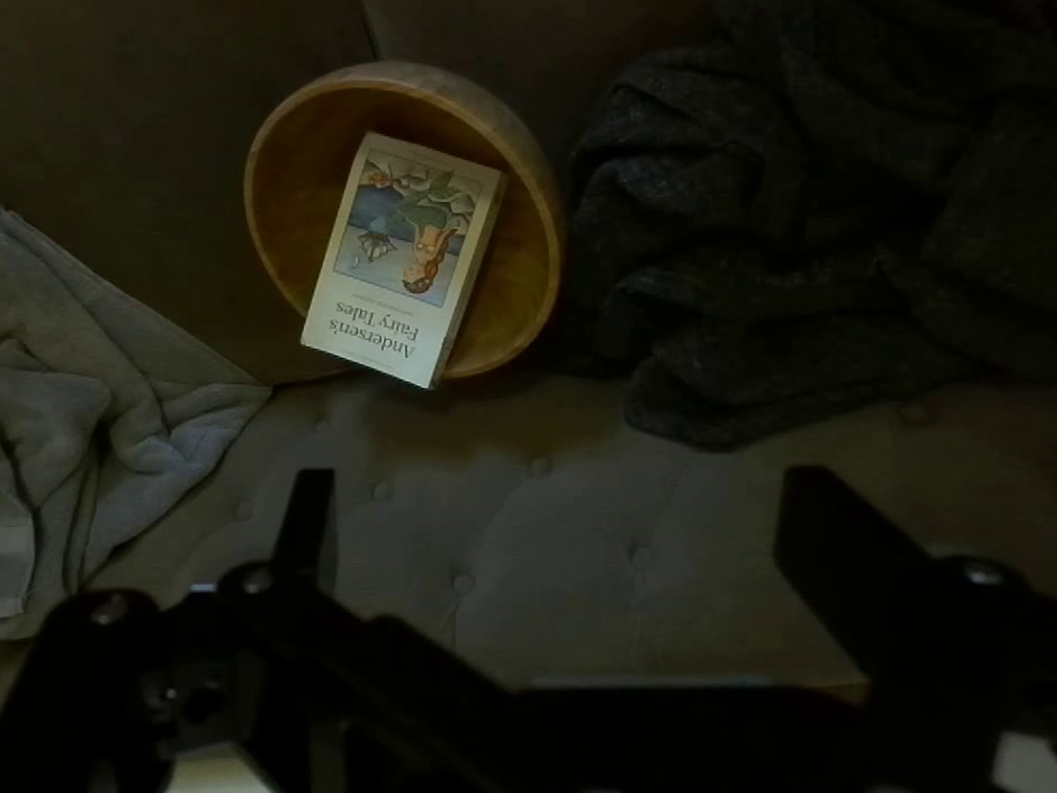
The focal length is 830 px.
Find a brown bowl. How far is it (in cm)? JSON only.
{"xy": [297, 185], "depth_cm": 72.3}
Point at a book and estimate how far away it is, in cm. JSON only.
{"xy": [404, 252], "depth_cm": 70.9}
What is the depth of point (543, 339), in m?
0.779
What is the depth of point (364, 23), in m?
0.743
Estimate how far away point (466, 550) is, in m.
0.774
